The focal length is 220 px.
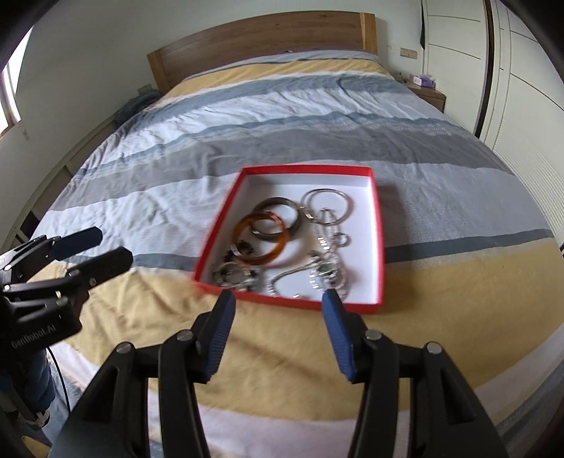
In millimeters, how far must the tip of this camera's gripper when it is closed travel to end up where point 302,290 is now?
114

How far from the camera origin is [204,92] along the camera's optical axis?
3.313 ft

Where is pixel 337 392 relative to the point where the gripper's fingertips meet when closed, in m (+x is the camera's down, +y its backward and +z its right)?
(0.109, -0.030, 0.053)

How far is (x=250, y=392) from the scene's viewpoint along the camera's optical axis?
0.171 m

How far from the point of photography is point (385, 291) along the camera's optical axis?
0.215 m

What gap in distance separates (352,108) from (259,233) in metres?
0.518

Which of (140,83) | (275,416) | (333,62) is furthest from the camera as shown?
(140,83)

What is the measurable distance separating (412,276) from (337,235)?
0.359 ft

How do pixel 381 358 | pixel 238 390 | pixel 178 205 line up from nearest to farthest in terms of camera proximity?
pixel 381 358
pixel 238 390
pixel 178 205

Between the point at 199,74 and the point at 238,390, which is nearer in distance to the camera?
the point at 238,390

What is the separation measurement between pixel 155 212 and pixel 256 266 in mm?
240

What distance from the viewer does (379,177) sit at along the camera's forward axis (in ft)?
1.062

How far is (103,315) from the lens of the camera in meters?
0.235

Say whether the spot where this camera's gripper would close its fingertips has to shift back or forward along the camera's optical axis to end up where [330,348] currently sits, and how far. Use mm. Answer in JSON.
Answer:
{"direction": "forward", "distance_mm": 60}

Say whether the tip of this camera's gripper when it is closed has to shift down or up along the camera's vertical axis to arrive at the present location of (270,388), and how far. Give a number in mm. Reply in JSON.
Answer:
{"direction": "down", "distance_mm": 108}

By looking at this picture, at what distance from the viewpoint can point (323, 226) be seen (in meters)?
0.286

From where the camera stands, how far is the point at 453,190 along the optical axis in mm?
283

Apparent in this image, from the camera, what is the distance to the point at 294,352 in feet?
0.636

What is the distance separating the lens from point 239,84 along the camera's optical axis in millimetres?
974

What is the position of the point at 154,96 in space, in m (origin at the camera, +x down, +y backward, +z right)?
(-1.240, -1.374, -1.097)

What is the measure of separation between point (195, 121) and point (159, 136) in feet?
0.480

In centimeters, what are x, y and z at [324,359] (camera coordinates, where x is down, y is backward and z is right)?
(11.9, -18.3, 4.4)

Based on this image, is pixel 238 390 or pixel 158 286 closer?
pixel 238 390

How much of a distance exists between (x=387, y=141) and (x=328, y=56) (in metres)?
1.132

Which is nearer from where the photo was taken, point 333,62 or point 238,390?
point 238,390

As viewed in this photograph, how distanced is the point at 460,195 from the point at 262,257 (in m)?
0.350

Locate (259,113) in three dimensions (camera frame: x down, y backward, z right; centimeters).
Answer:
(-37.7, -58.5, -6.0)
